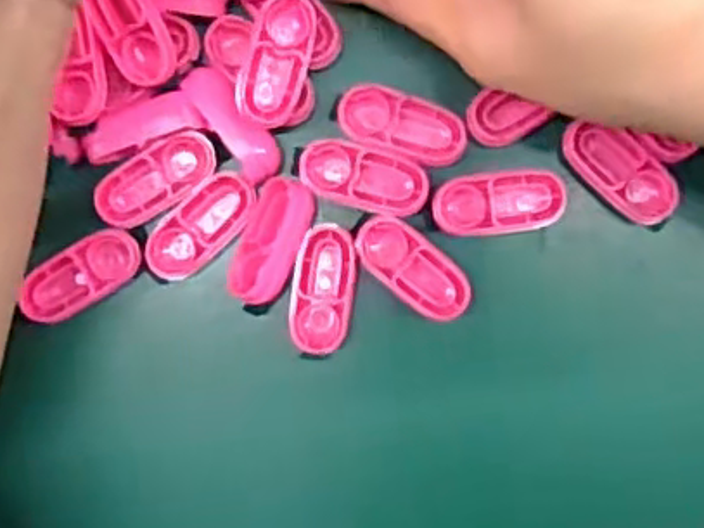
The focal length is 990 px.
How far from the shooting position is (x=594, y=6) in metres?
0.196

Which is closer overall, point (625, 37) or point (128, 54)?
point (625, 37)

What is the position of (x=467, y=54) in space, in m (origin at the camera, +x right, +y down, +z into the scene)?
(0.027, -0.048, 0.229)

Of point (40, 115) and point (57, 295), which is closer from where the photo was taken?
point (40, 115)

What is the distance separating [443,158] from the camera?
10.28 inches

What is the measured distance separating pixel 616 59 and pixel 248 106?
3.63 inches

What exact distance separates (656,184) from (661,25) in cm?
7.3

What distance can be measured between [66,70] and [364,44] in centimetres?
8.1

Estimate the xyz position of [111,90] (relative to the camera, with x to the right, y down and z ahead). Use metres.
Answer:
(-0.062, -0.045, 0.256)

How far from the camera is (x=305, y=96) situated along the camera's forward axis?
0.258 metres

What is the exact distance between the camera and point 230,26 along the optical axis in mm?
262

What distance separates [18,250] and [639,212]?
0.157 meters

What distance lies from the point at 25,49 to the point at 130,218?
8.4cm

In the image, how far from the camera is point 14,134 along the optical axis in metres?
0.193

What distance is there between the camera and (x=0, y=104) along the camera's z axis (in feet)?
0.610

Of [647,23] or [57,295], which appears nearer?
[647,23]

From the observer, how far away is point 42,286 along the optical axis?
263 mm

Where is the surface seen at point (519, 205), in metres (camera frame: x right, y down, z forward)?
(0.044, -0.015, 0.262)

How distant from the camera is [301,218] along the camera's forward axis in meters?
0.263

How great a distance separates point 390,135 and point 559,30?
67 millimetres

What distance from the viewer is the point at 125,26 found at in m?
0.252
